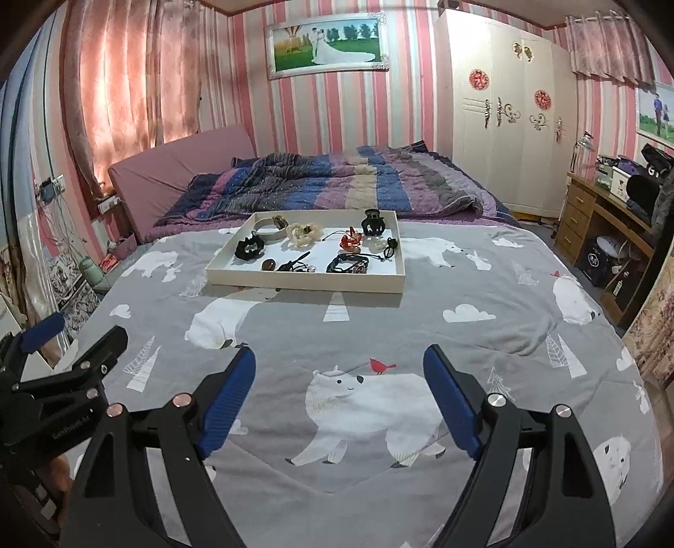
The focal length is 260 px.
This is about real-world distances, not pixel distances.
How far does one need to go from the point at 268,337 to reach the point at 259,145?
3.082 m

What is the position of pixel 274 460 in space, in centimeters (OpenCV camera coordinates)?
(-6.0, 17.3, 19.5)

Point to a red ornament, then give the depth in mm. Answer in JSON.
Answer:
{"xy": [352, 240], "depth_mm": 495}

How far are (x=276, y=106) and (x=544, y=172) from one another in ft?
10.060

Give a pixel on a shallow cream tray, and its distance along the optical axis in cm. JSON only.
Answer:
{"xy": [303, 283], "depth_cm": 38.9}

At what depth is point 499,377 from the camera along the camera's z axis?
0.806 feet

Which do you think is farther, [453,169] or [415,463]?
[453,169]

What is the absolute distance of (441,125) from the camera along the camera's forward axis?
2.252 meters

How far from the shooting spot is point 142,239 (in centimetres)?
129.5

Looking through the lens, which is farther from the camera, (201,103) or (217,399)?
(201,103)

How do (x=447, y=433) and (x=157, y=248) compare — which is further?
(x=157, y=248)

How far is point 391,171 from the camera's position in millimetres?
1681

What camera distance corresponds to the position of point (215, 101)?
205.1 cm

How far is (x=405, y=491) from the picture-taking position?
0.164 metres

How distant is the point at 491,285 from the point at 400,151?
2.445m

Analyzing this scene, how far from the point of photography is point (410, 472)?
17.9cm

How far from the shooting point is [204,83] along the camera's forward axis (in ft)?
5.851

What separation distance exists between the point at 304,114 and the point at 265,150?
0.661 m

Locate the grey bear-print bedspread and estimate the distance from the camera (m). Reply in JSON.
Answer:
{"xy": [421, 329], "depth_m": 0.321}

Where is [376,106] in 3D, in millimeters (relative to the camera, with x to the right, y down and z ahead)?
(424, -1867, 2384)
